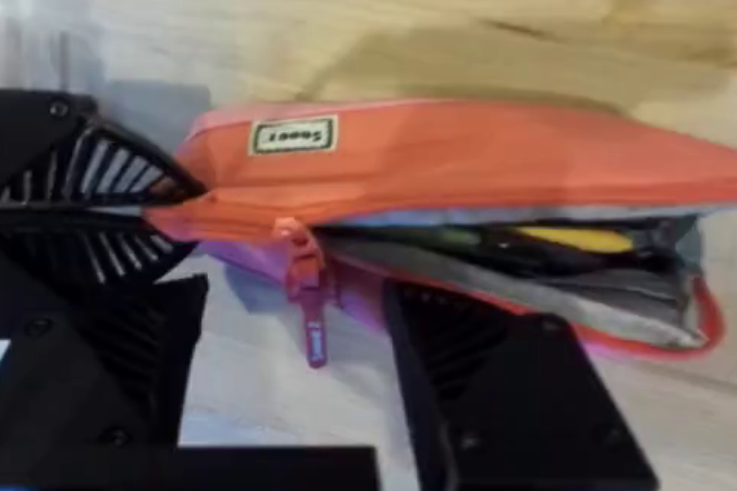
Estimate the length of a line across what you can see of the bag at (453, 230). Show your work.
Physical span ≈ 20.3 cm
Edge pixels: (175, 237), (695, 224)
Span in the image = √((695 - 175)² + (237 - 224)²) = 520 px
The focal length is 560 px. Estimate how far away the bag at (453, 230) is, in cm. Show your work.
Distance from the camera = focal length · physical span / span in the image = 560 · 20.3 / 520 = 21.9 cm
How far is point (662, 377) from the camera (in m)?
0.270
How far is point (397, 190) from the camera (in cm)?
18.7
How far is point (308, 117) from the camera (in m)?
0.238
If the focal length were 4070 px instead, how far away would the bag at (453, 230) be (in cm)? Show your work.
Distance from the camera = focal length · physical span / span in the image = 4070 · 20.3 / 520 = 158.9 cm
